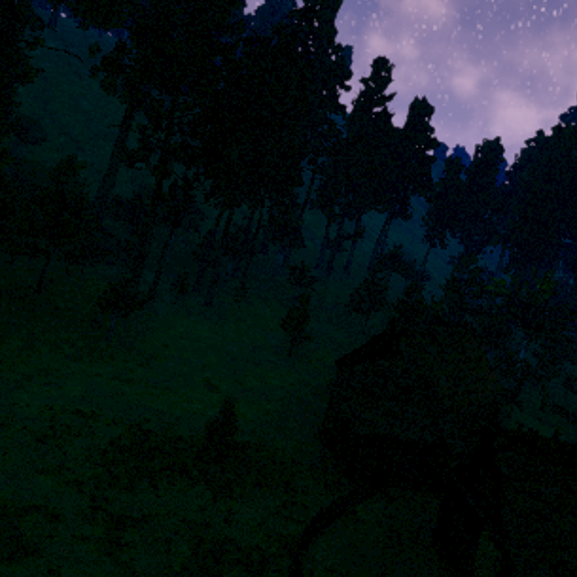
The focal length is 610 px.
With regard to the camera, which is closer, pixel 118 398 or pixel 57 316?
pixel 118 398

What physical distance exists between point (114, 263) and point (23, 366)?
92.4 feet

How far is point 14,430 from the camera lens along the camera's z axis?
33.8 m

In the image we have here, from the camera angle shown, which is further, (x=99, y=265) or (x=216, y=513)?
(x=99, y=265)

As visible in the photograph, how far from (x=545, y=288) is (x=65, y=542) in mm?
60860

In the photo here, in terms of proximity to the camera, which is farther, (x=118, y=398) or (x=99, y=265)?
(x=99, y=265)

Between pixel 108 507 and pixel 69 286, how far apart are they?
2921 cm

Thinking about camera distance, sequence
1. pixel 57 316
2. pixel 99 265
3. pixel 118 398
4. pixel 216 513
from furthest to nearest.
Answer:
pixel 99 265, pixel 57 316, pixel 118 398, pixel 216 513

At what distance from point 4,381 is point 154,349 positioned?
13.6m

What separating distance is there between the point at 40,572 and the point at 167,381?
70.9ft

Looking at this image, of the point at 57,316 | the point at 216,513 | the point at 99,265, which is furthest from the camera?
the point at 99,265

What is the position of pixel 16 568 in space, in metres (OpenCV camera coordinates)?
(-9.44, 9.43, 24.33)

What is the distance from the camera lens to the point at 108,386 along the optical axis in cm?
4243

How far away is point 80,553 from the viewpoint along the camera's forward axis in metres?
26.0

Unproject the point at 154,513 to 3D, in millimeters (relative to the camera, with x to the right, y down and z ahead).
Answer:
(-5748, 9459, 29571)

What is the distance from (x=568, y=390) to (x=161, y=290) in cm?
5323

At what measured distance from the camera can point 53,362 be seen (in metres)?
43.7

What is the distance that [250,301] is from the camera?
240 feet

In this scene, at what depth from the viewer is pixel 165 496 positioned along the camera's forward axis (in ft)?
103

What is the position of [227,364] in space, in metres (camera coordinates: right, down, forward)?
(-4.71, 5.59, 52.03)

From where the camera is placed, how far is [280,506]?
32647mm

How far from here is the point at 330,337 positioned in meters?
70.1

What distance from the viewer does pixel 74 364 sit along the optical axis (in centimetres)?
4462
